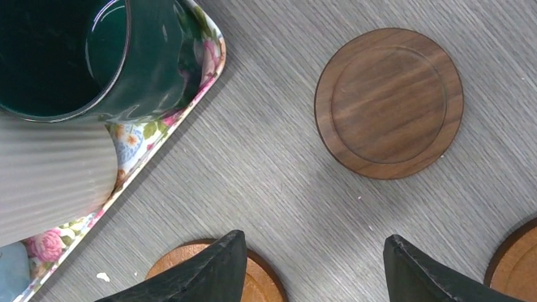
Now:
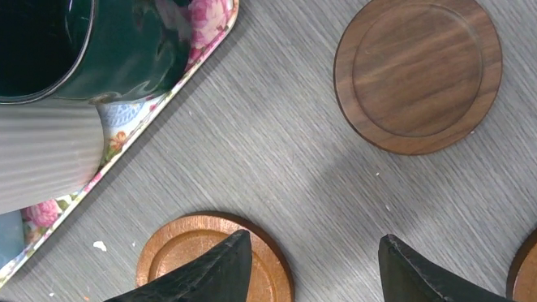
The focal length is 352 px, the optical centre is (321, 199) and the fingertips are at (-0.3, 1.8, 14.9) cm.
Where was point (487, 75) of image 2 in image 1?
[450, 106]
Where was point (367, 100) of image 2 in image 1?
[346, 132]
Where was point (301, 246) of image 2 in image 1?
[293, 267]
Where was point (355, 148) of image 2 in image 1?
[338, 175]
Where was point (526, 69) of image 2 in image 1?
[484, 99]
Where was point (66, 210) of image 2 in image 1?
[70, 245]
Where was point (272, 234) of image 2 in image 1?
[265, 257]
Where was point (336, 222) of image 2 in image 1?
[324, 243]
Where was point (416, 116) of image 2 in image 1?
[390, 145]
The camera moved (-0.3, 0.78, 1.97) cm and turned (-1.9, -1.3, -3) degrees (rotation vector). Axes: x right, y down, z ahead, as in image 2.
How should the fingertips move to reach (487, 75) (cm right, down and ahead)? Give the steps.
In image 1: (450, 106)
Lens distortion: small
Corrected for the turn = (450, 106) rotated by (1.9, 1.3, 3) degrees = (465, 100)
Shift in y = 100 - 75 = 25 px
Pixels from centre = 100 - 199 = -99 px
Depth = (focal length · move down - pixels from centre · move ahead) / shift = (352 · 0.78 - (-99) · 1.97) / 25 = (274.56 - (-195.03)) / 25 = 469.59 / 25 = 18.8 cm
Right of the camera ≈ 9.0 cm
Down from the camera ≈ -6.7 cm
From the fingertips = (right, down, depth) - fingertips = (9.0, -6.7, 18.8) - (-0.3, 1.8, 14.9) = (9.3, -8.5, 3.9) cm
Between the fingers? no
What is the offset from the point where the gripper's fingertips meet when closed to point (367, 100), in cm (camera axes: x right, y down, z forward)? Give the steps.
In image 1: (346, 132)
Lens distortion: small
Corrected for the turn = (346, 132) rotated by (1.9, 1.3, 3) degrees = (358, 121)
Shift in y = 121 - 100 = 21 px
Pixels from centre = 121 - 199 = -78 px
Depth = (focal length · move down - pixels from centre · move ahead) / shift = (352 · 0.78 - (-78) · 1.97) / 21 = (274.56 - (-153.66)) / 21 = 428.22 / 21 = 20.4 cm
Right of the camera = (x - centre x) · depth / focal length = (367 - 321) · 20.4 / 352 = 2.7 cm
Down from the camera = (y - centre y) · depth / focal length = (100 - 199) · 20.4 / 352 = -5.7 cm
From the fingertips = (right, down, depth) - fingertips = (2.7, -5.7, 20.4) - (-0.3, 1.8, 14.9) = (3.0, -7.5, 5.5) cm
Between the fingers? no
